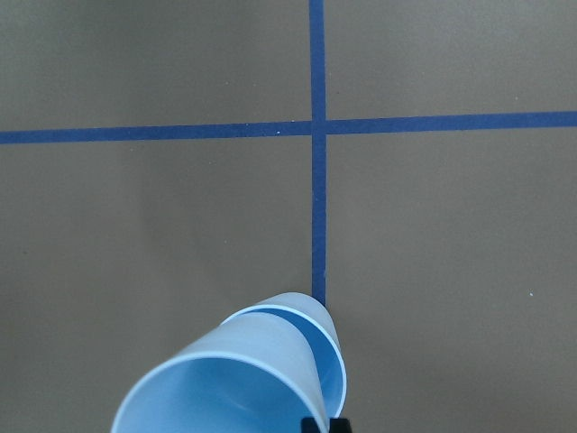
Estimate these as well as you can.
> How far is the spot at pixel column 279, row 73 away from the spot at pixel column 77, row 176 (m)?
0.174 m
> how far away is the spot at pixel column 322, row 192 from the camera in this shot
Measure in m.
0.293 m
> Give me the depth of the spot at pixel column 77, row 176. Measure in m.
0.321 m
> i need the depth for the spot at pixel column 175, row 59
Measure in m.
0.306 m
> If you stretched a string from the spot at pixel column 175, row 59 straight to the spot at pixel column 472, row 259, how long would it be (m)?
0.254 m
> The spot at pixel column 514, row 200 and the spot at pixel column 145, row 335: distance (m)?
0.280 m
